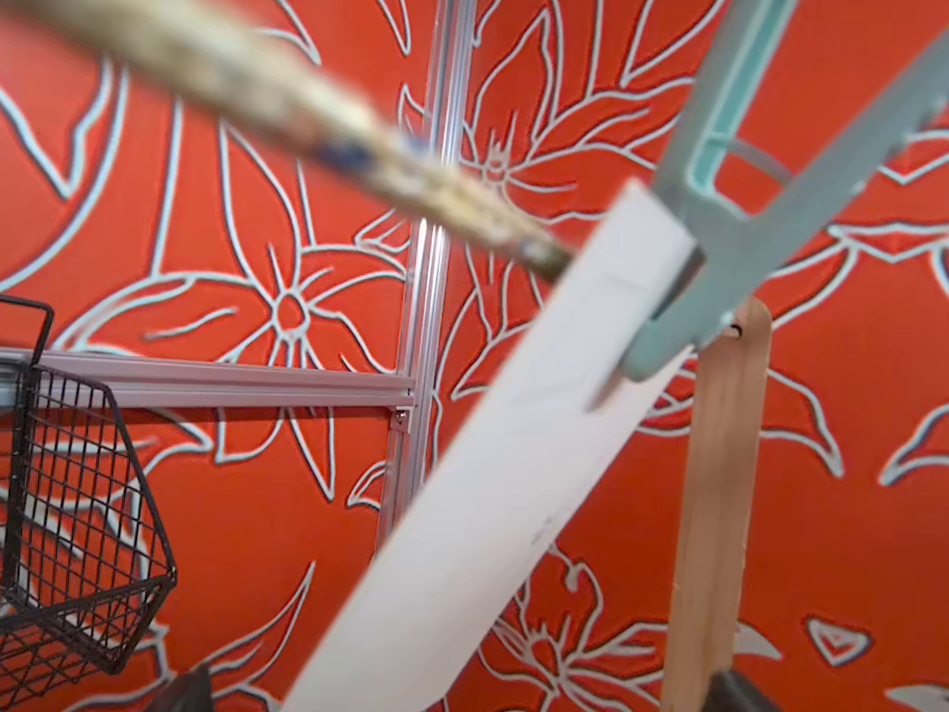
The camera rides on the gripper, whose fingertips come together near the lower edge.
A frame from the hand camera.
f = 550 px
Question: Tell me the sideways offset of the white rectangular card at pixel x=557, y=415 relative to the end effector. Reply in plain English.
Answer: The left/right displacement of the white rectangular card at pixel x=557, y=415 relative to the tool tip is 1.5 centimetres to the right.

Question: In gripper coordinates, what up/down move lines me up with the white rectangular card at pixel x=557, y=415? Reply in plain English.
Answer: The up/down move of the end effector in its own frame that lines it up with the white rectangular card at pixel x=557, y=415 is 4.6 centimetres up.

